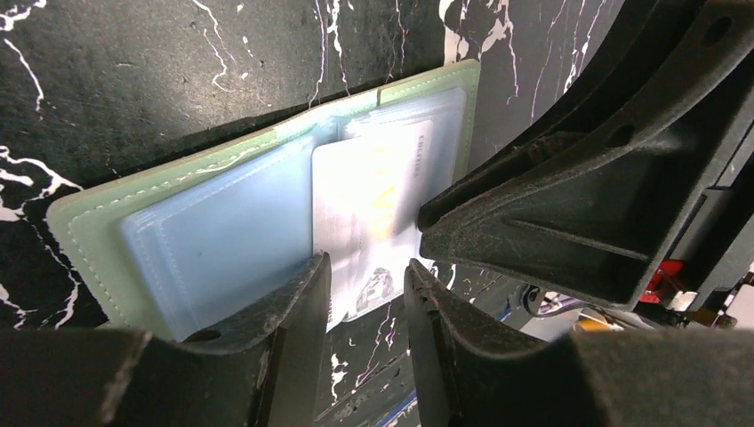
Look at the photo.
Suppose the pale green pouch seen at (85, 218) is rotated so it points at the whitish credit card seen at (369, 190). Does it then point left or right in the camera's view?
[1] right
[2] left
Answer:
1
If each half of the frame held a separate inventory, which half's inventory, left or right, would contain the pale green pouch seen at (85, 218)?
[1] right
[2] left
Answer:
2
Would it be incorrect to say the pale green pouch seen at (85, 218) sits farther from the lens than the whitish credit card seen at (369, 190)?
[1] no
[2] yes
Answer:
2
